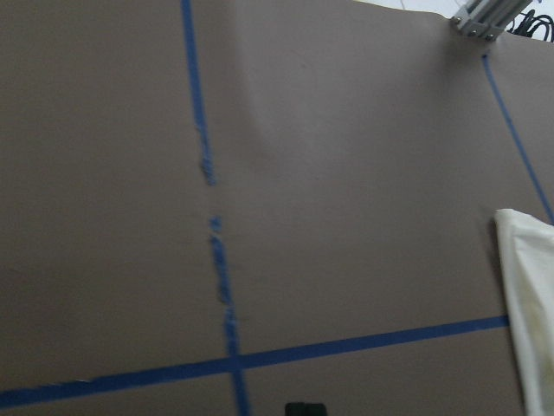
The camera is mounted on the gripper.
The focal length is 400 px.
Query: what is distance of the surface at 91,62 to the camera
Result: 36.0 centimeters
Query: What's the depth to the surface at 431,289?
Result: 37.8 centimeters
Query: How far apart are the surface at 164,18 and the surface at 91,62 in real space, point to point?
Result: 9.3 centimeters
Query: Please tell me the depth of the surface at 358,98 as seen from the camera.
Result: 44.8 centimeters
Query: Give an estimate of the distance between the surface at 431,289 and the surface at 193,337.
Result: 22.3 centimeters
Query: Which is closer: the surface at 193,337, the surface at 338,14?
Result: The surface at 193,337
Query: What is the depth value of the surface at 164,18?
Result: 40.6 centimeters
